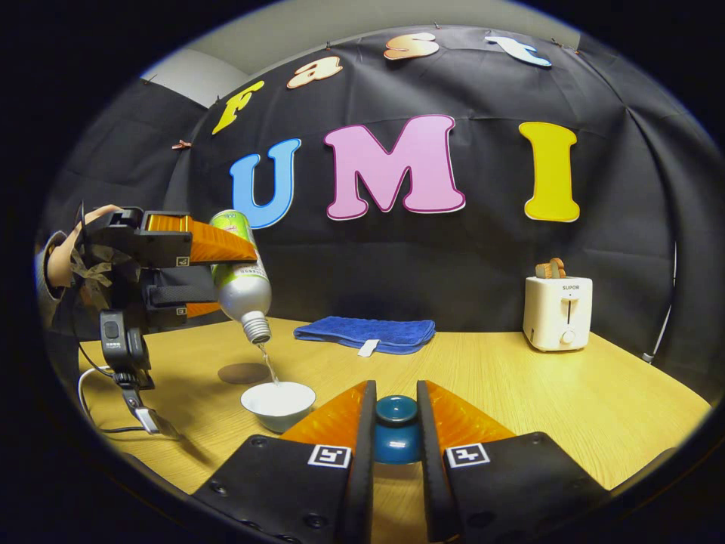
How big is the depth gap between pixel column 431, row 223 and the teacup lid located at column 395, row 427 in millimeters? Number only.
493

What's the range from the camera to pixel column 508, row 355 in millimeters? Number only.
388

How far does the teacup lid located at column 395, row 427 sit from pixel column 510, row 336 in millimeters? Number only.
547

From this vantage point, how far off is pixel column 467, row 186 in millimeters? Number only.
524

